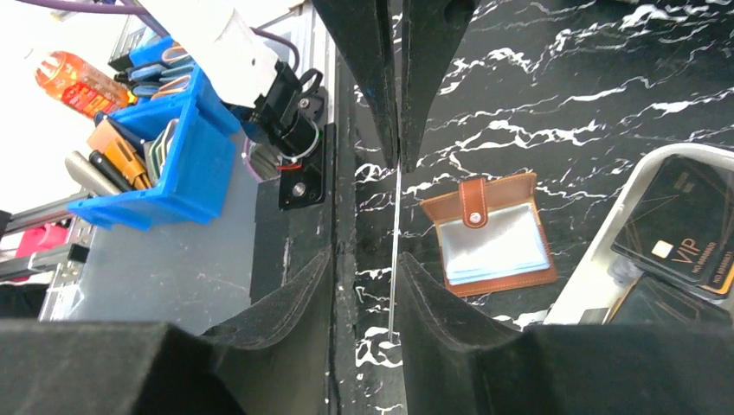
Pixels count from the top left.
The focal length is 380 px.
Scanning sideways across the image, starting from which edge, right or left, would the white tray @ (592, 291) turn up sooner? Right.
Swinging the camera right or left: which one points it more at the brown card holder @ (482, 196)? Right.
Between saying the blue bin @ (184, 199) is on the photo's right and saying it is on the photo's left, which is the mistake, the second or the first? The first.
